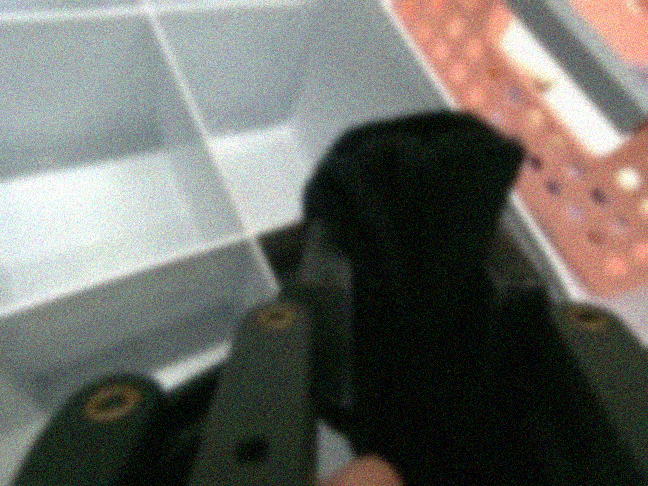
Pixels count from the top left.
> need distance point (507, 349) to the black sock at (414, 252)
1.0 inches.
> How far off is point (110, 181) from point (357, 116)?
3.7 inches.
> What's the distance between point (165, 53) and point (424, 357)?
4.4 inches.
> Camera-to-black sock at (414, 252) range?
3.4 inches.
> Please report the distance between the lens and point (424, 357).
3.5 inches.
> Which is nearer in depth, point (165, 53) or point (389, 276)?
Point (389, 276).
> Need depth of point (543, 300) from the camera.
3.0 inches.
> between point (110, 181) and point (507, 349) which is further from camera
Point (110, 181).
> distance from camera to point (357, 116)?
6.3 inches.
